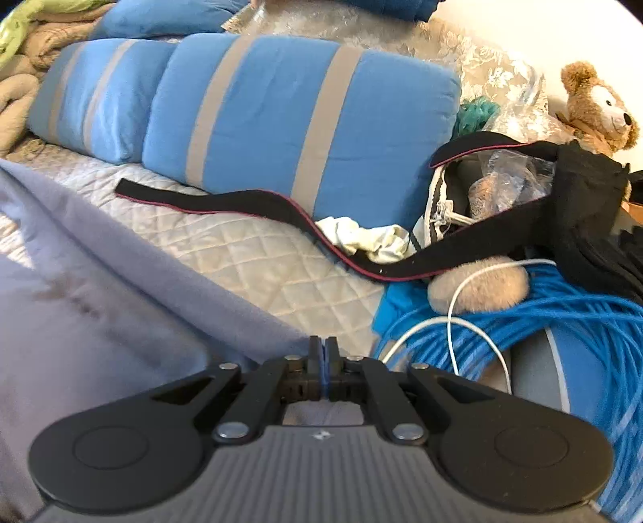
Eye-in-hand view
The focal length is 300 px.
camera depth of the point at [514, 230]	30.3 cm
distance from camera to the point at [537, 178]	31.0 cm
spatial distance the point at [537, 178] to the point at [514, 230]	9.9 cm
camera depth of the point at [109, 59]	47.6 cm
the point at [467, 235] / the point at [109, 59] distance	89.9 cm
